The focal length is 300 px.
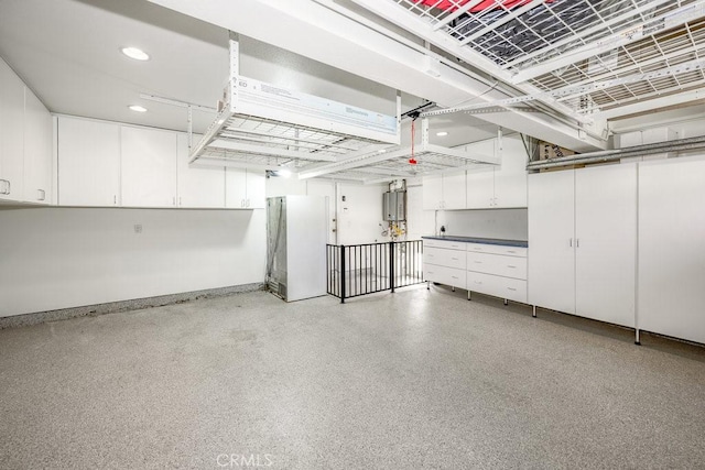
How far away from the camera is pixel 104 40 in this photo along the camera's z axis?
6.59ft

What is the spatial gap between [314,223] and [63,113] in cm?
335

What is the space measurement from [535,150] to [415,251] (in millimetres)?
3372

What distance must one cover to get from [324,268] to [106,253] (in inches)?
123

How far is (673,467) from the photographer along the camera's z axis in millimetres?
1604

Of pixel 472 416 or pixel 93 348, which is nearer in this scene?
pixel 472 416

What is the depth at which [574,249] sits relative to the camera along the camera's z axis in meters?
3.62

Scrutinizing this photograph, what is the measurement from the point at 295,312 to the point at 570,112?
12.5ft

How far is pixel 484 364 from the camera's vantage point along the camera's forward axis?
2732 mm

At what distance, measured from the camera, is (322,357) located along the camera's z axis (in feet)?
9.53

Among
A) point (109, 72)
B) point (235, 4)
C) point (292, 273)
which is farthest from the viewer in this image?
point (292, 273)

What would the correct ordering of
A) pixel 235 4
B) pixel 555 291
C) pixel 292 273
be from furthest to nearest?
1. pixel 292 273
2. pixel 555 291
3. pixel 235 4

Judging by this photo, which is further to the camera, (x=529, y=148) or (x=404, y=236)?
(x=404, y=236)

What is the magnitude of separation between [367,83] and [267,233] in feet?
11.7

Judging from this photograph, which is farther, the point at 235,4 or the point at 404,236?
the point at 404,236

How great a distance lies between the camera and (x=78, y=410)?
6.98ft

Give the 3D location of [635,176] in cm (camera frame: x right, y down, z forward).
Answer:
(298, -62, 315)

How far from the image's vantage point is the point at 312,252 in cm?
499

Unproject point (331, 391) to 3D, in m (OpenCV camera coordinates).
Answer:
(-0.17, 1.23, 2.34)

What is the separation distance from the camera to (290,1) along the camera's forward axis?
4.25 ft

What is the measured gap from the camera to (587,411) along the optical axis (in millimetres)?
2066

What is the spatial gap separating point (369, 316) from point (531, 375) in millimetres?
2002

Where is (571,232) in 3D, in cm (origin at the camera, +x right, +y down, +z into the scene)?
(266, -3, 364)
